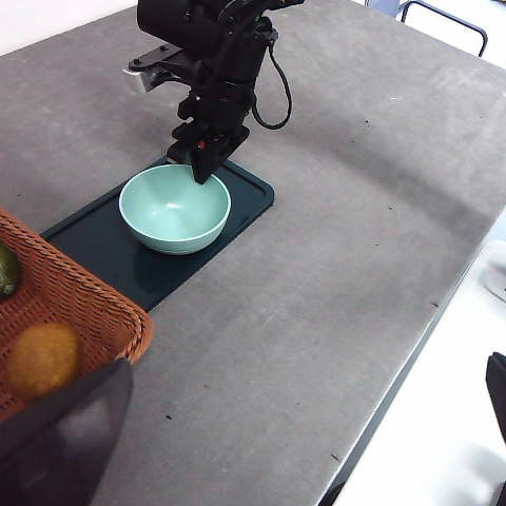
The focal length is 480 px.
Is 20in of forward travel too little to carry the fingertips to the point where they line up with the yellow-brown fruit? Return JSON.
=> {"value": false}
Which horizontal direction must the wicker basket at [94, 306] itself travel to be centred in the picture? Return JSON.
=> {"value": "right"}
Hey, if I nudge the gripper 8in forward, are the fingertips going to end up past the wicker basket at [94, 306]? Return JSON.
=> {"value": false}
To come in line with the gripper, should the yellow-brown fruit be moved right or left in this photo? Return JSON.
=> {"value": "right"}
